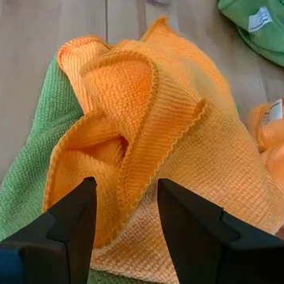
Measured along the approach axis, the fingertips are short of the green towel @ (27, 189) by 0.028 m.
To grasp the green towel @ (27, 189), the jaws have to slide left.
